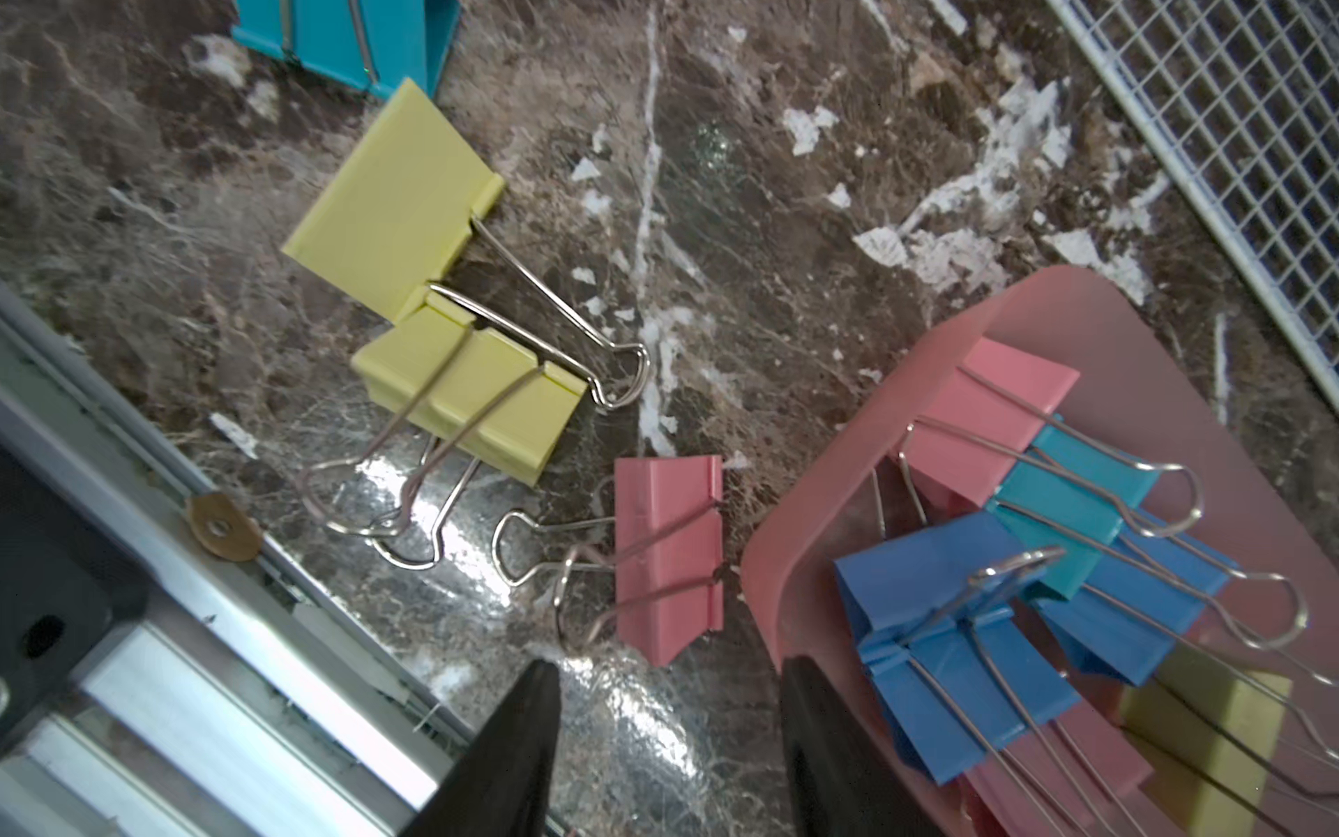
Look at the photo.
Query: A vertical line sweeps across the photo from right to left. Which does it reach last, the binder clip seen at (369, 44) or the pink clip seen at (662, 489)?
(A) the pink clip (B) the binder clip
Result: B
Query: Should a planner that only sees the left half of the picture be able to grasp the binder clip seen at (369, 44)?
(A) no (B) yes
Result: B
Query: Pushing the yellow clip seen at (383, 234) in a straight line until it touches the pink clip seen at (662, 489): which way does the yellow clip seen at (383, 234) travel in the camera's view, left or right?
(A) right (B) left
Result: A
